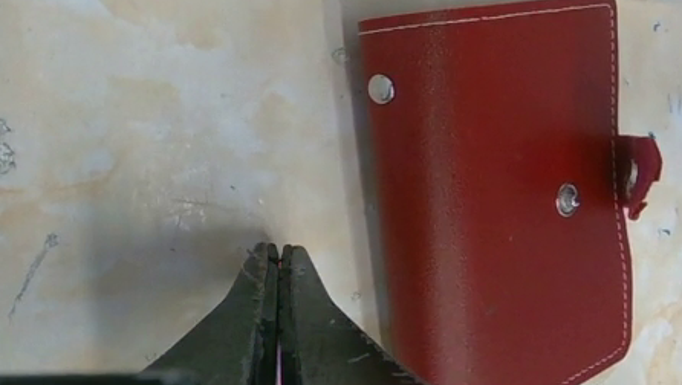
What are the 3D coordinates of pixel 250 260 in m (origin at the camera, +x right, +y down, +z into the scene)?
(-0.019, 0.014, 0.137)

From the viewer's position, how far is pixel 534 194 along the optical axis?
0.17 metres

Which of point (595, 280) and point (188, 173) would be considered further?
point (595, 280)

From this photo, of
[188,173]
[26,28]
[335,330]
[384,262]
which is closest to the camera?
[335,330]

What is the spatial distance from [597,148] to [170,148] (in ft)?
0.38

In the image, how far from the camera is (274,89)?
0.15 meters

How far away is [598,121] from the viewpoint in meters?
0.18

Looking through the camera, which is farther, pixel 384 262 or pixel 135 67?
pixel 384 262

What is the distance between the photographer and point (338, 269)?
0.17 m

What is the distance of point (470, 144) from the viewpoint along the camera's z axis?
0.16m

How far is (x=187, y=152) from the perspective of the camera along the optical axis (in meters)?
0.14

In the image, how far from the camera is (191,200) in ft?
0.47

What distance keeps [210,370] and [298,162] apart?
0.264 feet

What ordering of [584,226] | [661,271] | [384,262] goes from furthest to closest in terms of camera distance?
[661,271]
[584,226]
[384,262]

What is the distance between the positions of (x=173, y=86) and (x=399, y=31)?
51mm

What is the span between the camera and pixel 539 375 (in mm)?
181

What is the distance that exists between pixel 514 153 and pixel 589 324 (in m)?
0.06

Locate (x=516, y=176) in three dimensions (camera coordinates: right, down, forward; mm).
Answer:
(43, -4, 169)

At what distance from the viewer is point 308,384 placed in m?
0.08

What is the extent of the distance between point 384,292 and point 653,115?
11.8cm

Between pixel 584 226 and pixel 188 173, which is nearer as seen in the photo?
pixel 188 173

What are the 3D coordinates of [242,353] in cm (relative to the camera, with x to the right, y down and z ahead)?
(-1.3, 2.2, 8.8)
